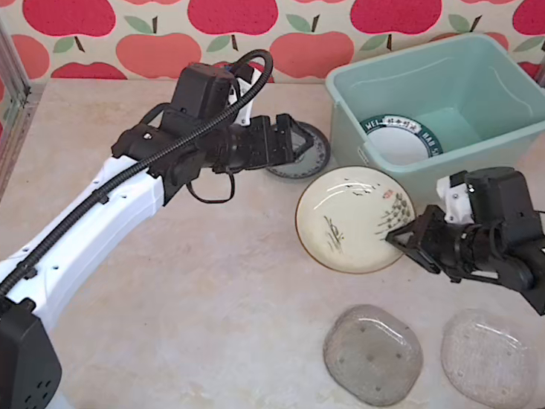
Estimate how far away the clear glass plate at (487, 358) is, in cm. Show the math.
True span ≈ 14.8 cm
Endpoints: (487, 310), (487, 407)
Apparent span = 407 - 310 = 97 px
Focal length ≈ 540 px
Depth = focal length * true span / apparent span = 540 * 14.8 / 97 = 82.4 cm
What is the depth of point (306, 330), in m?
0.891
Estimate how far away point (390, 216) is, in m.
0.827
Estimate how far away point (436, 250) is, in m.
0.710
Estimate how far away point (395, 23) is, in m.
1.154
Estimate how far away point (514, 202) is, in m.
0.618
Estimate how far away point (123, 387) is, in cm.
83.5
